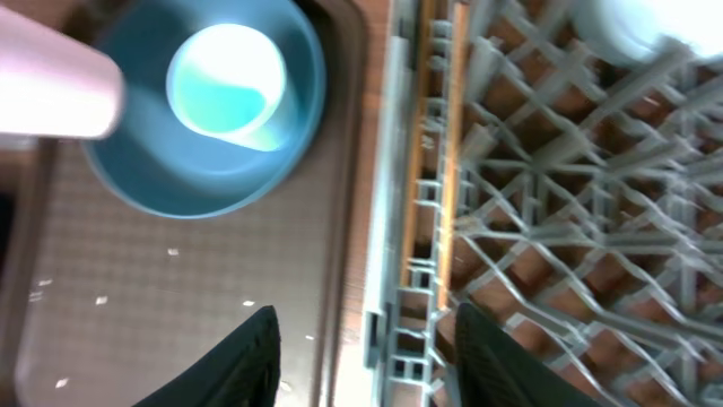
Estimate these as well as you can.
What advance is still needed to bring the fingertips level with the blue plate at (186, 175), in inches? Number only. 9.1
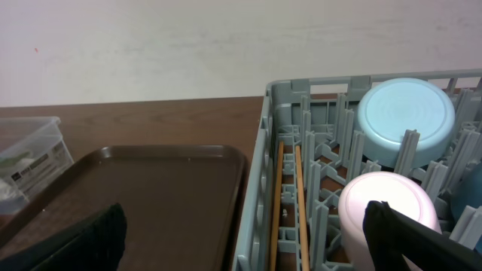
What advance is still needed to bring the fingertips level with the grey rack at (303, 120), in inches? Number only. 11.4
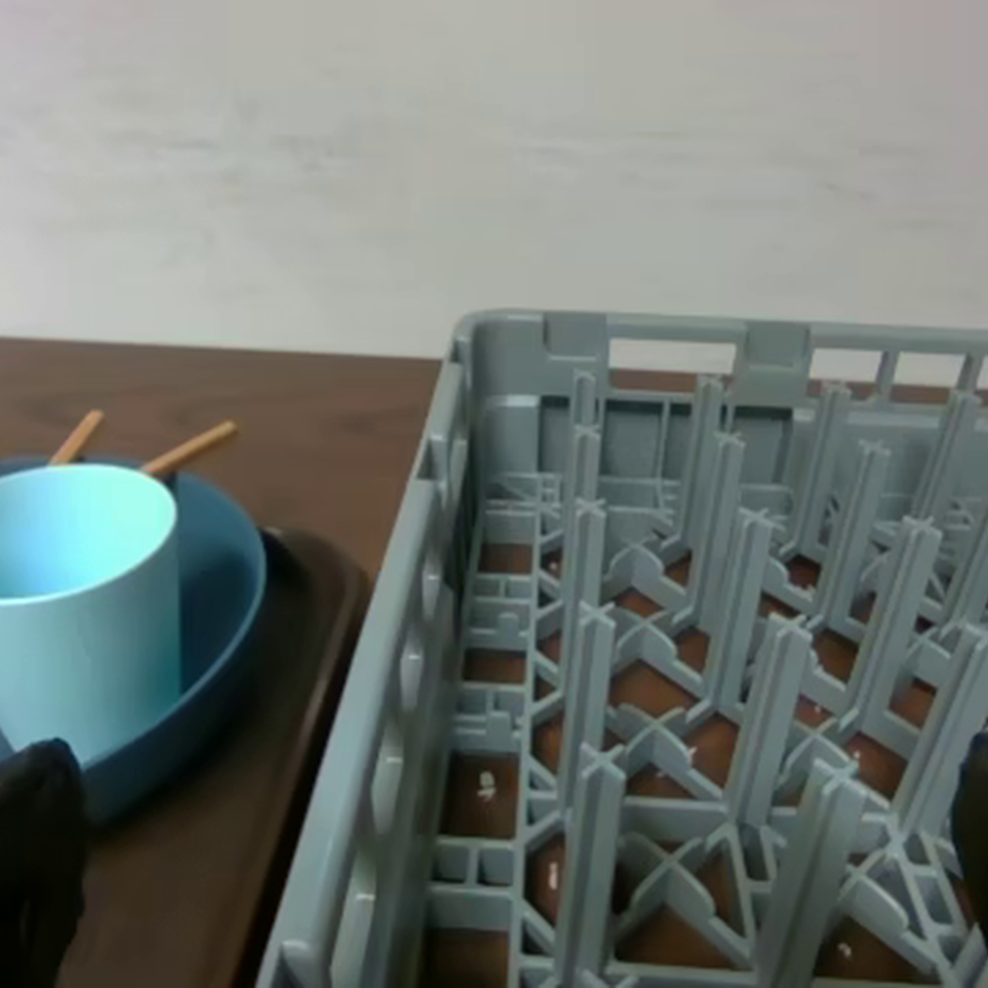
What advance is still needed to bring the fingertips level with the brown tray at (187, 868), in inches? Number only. 5.0
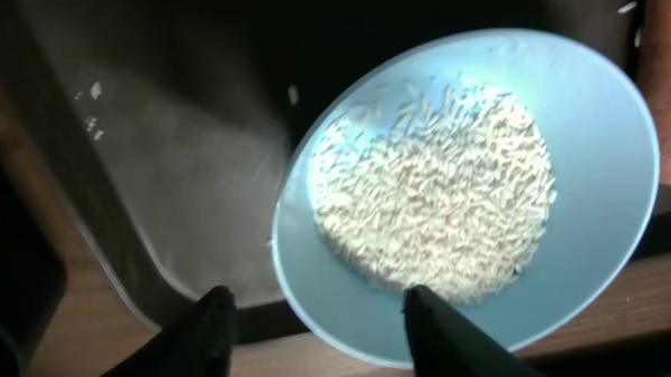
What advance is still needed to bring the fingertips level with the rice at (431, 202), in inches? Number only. 2.4
